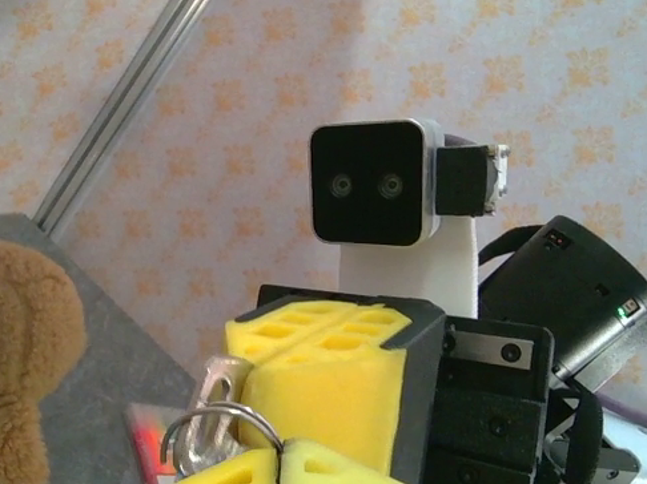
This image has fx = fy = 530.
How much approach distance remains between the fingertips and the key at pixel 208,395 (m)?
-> 0.010 m.
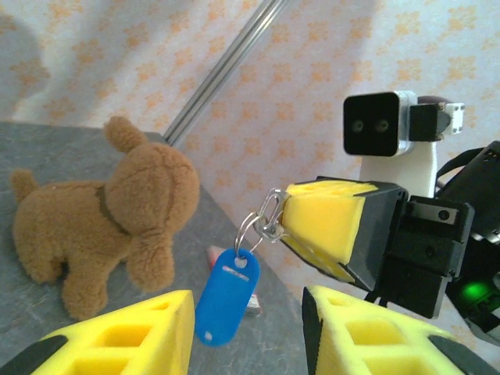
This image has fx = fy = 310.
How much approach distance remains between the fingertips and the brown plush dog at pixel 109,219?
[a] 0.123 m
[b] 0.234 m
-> [b]
